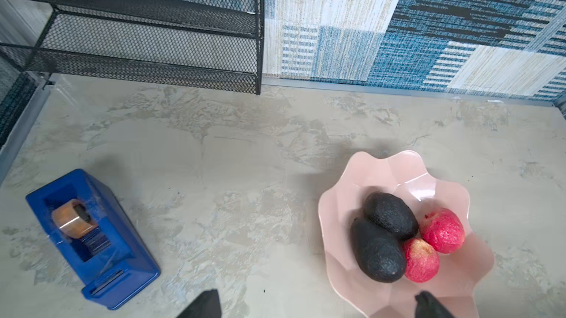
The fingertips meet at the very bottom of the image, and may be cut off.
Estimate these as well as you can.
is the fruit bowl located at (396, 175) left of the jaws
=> no
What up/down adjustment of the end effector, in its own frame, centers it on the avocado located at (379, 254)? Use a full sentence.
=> In the tool frame, the vertical correction needed to align with the avocado located at (379, 254) is 15.4 centimeters down.
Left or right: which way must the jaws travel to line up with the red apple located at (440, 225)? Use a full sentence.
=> To line up with the red apple located at (440, 225), the gripper must shift right.
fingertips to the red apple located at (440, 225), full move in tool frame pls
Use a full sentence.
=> Using the gripper's own axes, the move from the fingertips to the red apple located at (440, 225) is 17.8 centimeters right, 13.9 centimeters down and 21.2 centimeters forward.
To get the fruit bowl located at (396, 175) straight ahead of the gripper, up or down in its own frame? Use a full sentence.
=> In the tool frame, the vertical direction toward the fruit bowl located at (396, 175) is down.
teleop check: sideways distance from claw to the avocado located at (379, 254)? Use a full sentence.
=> Laterally, the avocado located at (379, 254) lies away from the gripper tips by 8.5 centimeters right.
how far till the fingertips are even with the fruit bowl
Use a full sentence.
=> Projected onto the approach axis, the distance from the fingertips to the fruit bowl comes to 30.1 centimeters.
